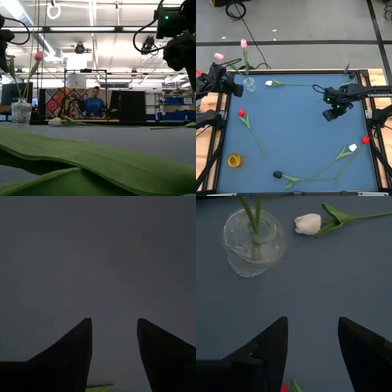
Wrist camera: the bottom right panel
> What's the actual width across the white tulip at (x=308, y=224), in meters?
about 0.043 m
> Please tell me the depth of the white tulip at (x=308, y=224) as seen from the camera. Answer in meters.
about 0.287 m
